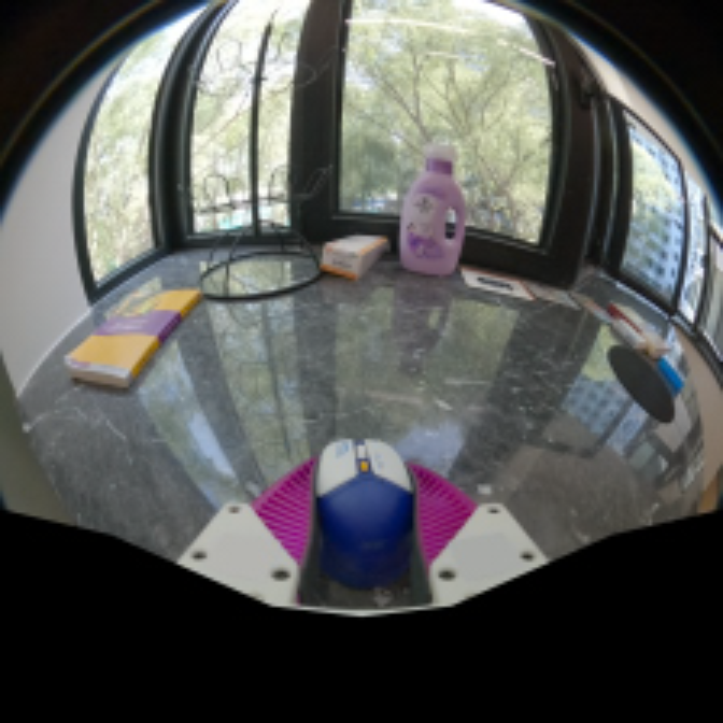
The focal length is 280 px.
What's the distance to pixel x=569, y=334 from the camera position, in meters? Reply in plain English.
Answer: 0.404 m, roughly.
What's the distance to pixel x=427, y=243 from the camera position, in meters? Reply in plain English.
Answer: 0.503 m, roughly.
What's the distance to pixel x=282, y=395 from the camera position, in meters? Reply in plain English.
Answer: 0.263 m, roughly.
